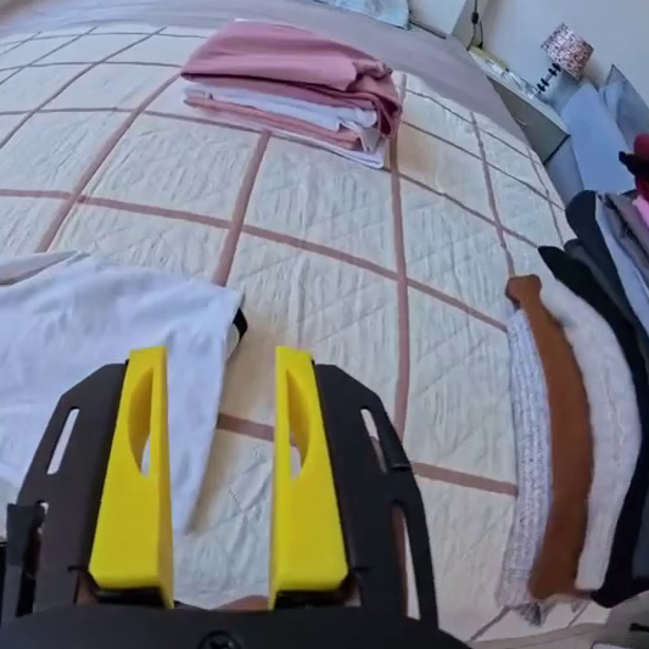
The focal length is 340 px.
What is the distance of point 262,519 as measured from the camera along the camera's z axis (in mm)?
282

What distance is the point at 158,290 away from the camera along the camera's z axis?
1.139ft

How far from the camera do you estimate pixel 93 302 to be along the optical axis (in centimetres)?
31.6

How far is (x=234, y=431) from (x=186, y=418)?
0.159 ft

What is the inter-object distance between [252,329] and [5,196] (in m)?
0.43

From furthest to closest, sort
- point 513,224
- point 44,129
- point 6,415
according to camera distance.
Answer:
1. point 513,224
2. point 44,129
3. point 6,415

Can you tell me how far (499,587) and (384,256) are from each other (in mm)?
451

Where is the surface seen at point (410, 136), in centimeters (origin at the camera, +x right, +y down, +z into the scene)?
(20.3, -40.4, 70.2)

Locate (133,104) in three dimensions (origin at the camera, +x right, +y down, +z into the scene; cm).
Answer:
(-31.3, -43.2, 51.0)

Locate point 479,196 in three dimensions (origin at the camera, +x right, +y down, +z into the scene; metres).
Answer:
(0.324, -0.266, 0.672)

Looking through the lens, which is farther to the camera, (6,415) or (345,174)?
(345,174)

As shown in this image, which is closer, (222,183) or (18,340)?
(18,340)

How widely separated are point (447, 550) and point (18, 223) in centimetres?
67.3

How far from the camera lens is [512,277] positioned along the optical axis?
0.58 metres

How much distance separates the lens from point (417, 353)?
421 millimetres

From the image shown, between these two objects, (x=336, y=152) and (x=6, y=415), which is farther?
(x=336, y=152)

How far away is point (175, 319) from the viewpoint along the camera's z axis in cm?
33.6

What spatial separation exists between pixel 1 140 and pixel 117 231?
38.6 cm

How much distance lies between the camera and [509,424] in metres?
0.43

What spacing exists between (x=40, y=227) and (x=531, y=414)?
67.8 cm

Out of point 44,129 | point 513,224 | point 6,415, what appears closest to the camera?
point 6,415

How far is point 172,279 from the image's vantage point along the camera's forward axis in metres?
0.36

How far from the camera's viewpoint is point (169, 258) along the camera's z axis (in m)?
0.37
